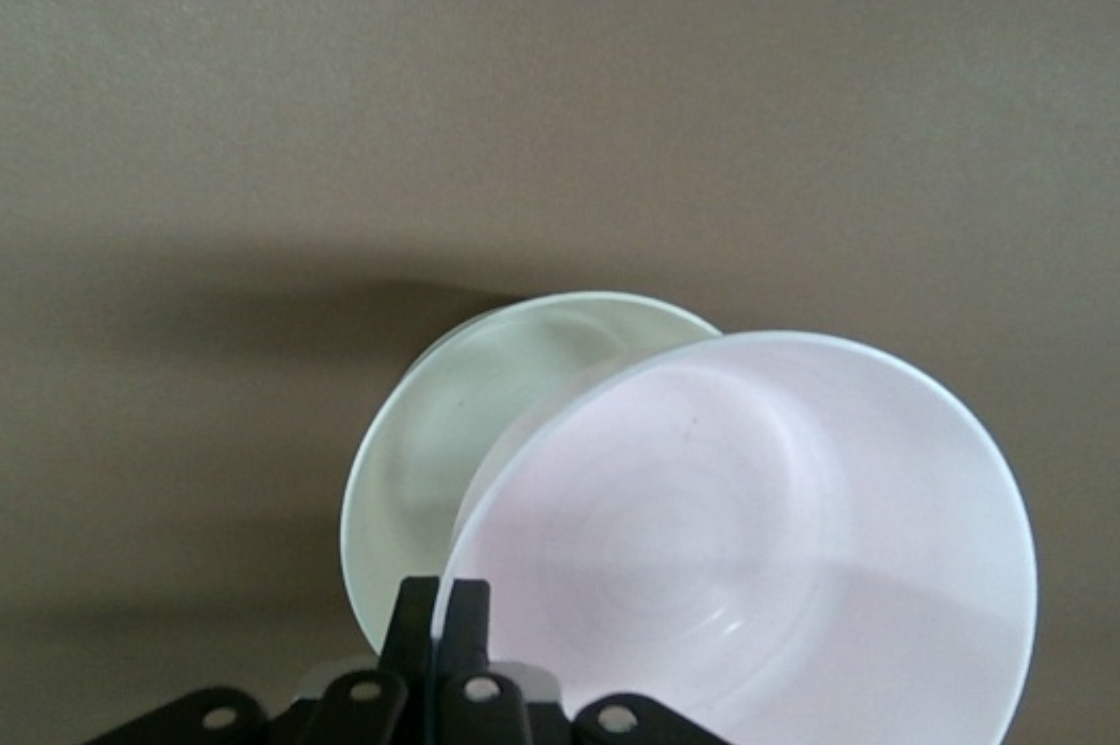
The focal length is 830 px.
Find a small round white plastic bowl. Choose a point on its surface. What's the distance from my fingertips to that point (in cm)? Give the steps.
Where the fingertips would meet: at (442, 627), depth: about 16.4 cm
Small round white plastic bowl: at (448, 433), depth: about 23.6 cm
Ahead = object depth - fingertip depth = 23.6 - 16.4 = 7.2 cm
Right of the fingertips: about -0.3 cm
Down from the fingertips: about -2.9 cm
Total distance = sqrt(ahead^2 + right^2 + down^2) = sqrt(7.2^2 + (-0.3)^2 + (-2.9)^2) = 7.8 cm
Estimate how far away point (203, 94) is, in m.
0.207
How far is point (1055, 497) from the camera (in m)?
0.300
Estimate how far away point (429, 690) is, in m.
0.127
